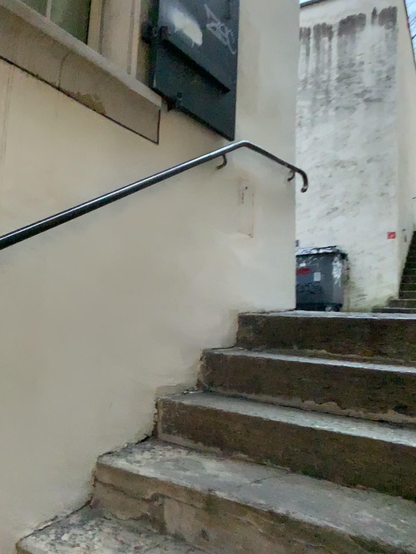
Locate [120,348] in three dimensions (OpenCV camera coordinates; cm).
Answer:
(-32, 26, 184)

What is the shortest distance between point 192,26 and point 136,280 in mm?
1132

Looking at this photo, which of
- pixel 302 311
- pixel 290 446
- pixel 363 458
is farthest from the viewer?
pixel 302 311

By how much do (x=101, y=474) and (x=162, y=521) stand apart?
0.89 feet

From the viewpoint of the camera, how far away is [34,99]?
1.53 meters

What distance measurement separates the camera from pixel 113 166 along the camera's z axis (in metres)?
1.86

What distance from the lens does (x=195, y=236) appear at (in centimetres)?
227

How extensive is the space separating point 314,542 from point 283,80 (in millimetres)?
2679

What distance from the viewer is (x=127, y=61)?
1.95 m

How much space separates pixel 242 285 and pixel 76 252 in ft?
3.64

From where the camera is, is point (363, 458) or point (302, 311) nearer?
point (363, 458)

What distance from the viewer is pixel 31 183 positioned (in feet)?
4.96

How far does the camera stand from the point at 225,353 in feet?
7.15

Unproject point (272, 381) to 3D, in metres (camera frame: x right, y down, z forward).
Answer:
(0.25, 0.41, 1.98)

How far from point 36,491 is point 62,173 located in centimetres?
99

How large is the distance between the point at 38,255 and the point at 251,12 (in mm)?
1960

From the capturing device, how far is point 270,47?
9.61ft

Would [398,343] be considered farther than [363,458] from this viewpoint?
Yes

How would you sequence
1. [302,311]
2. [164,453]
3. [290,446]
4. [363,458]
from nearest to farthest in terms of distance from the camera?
1. [363,458]
2. [290,446]
3. [164,453]
4. [302,311]

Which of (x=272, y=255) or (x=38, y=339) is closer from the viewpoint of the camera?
(x=38, y=339)

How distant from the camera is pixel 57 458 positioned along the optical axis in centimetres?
157

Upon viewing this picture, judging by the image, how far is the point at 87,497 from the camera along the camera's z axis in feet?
5.45

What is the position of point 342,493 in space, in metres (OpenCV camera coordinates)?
(0.37, 0.59, 1.39)
